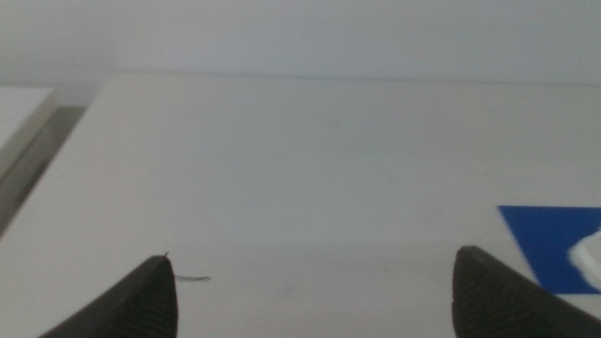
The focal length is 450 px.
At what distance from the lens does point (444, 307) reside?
330 mm

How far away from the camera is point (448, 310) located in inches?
12.94

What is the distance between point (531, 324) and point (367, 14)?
556 millimetres

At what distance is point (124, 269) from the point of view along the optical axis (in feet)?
1.15

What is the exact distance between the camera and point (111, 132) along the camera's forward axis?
50.8 centimetres

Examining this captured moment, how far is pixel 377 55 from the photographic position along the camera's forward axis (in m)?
0.62

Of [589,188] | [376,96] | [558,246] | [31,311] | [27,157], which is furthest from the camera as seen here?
[376,96]

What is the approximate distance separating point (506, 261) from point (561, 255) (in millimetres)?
49

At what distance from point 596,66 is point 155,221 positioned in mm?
637

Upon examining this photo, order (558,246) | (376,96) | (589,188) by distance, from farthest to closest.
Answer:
(376,96), (589,188), (558,246)

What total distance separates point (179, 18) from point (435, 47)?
0.34m

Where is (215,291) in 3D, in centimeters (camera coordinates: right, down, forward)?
(-6.2, 9.0, 33.6)

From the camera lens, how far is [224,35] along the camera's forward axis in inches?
23.42

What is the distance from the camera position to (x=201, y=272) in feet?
1.15

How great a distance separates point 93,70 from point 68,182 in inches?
9.52

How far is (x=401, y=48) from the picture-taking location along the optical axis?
0.62 m

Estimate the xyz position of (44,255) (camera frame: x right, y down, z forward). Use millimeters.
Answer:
(-201, 68, 362)

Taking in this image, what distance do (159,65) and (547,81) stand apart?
0.55 metres

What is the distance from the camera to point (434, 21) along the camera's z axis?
1.969 feet

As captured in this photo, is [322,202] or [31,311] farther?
[322,202]

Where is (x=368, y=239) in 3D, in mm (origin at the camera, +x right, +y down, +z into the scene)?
(58, 60, 385)

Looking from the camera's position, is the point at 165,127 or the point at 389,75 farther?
the point at 389,75
